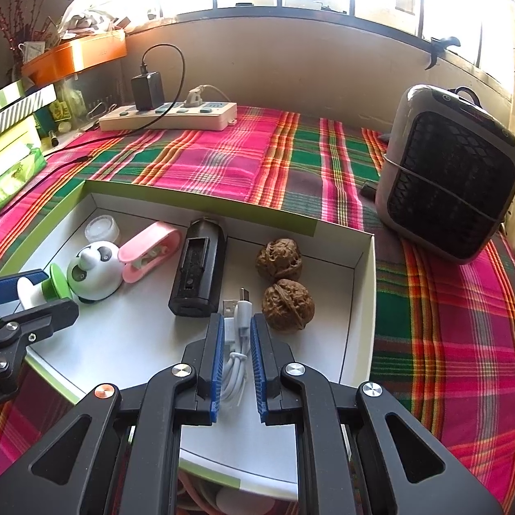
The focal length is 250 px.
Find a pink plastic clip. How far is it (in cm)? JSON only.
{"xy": [159, 239], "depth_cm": 15.8}
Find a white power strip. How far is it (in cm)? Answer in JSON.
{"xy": [210, 115], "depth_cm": 31.8}
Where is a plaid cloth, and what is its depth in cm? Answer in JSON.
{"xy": [434, 362], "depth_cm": 11.6}
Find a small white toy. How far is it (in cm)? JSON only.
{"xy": [94, 274], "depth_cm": 14.8}
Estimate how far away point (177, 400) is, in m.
0.068
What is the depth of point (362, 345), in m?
0.107
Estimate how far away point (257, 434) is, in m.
0.103
